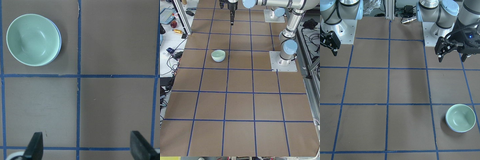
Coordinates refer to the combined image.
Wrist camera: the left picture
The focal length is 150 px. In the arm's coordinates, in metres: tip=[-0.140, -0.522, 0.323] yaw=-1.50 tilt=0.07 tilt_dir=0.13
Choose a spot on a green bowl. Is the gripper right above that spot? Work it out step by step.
Green bowl: at (31, 40)
Spot straight below the gripper: (78, 94)
Error right in the picture ≈ -0.139 m
Error up in the picture ≈ 0.166 m
Picture right, in the arm's axes = (cos(yaw), sin(yaw)) = (cos(-1.50), sin(-1.50)) = (0.071, -0.997)
Picture up, in the arm's axes = (-sin(yaw), cos(yaw)) = (0.997, 0.071)
Move = error right · picture right + error up · picture up = -0.139 · (0.071, -0.997) + 0.166 · (0.997, 0.071) = (0.156, 0.150) m
Goal = tip + move = (-0.140, -0.522) + (0.156, 0.150) = (0.016, -0.372) m
Length of the move = √(0.156² + 0.150²) = 0.216 m
Lined up (within 0.02 m)? 0.216 ≥ 0.02, so no
